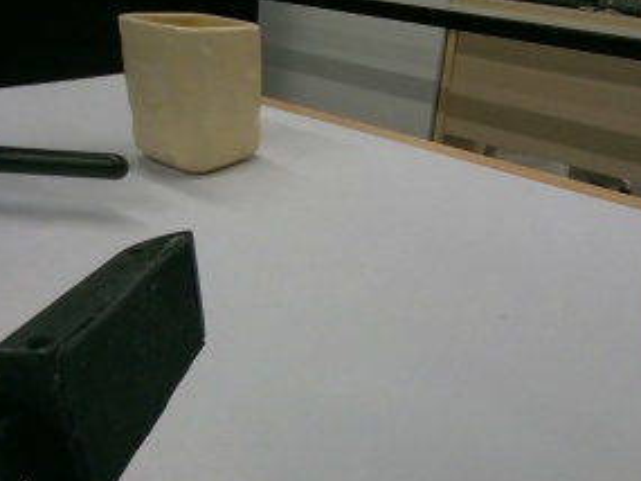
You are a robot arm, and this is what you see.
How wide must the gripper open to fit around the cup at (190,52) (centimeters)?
9.8 cm

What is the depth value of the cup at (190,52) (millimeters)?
340 mm

